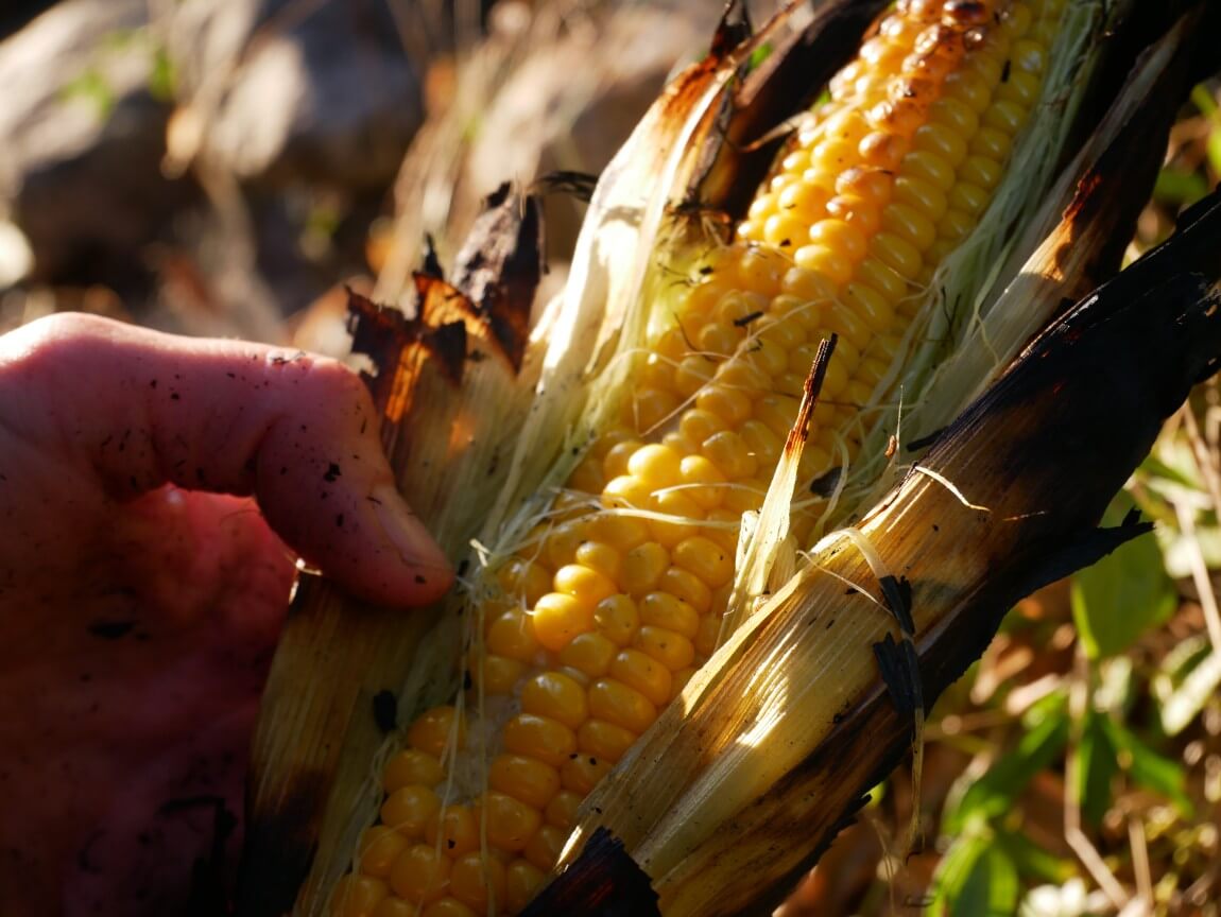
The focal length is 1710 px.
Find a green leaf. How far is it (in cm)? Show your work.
Location: (1122, 597)
Edges: (1087, 654), (1156, 541)
Apparent span = √((1156 − 1087)² + (654 − 541)²) = 132 px
Real span ≈ 2.1 cm
Distance = focal length × real span ÷ apparent span = 1710 × 2.1 ÷ 132 = 27.2 cm
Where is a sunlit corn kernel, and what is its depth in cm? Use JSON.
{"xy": [539, 738], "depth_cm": 21.6}
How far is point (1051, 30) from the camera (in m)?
0.25
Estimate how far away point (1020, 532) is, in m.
0.21
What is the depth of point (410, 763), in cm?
22.2
